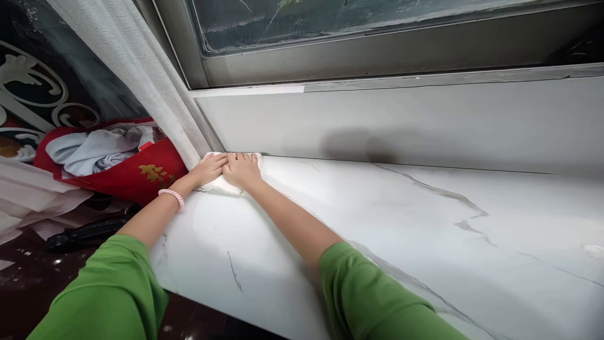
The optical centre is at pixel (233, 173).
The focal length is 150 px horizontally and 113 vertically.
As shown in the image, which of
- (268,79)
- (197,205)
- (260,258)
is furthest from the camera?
(268,79)

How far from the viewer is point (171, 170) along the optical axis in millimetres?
389

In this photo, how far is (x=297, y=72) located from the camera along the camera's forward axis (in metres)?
0.346

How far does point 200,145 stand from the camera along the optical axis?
43.5 cm

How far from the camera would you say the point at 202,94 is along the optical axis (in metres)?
0.363

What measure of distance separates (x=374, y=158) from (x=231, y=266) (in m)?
0.457

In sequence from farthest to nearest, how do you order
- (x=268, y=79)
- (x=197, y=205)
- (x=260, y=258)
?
(x=268, y=79) > (x=197, y=205) > (x=260, y=258)

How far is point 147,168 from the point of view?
33.7 cm

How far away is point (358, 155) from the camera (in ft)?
1.258

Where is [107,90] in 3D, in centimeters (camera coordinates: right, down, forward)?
(-30.0, -26.4, 36.0)

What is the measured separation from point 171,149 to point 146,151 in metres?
0.057

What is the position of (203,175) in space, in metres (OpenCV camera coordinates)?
(-0.066, 0.007, 0.341)

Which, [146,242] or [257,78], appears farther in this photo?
[257,78]

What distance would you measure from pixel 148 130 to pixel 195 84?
22.5 cm

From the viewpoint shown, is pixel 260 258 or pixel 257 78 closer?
pixel 260 258

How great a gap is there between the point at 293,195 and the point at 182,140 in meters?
0.305

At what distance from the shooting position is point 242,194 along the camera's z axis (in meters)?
0.329

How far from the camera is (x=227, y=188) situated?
0.329 meters

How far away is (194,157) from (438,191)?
540 millimetres

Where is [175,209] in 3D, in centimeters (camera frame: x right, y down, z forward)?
(-11.2, 9.4, 29.3)

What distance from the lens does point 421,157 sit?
0.339 meters

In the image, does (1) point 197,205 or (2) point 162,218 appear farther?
(1) point 197,205

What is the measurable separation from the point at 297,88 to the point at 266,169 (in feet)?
0.764
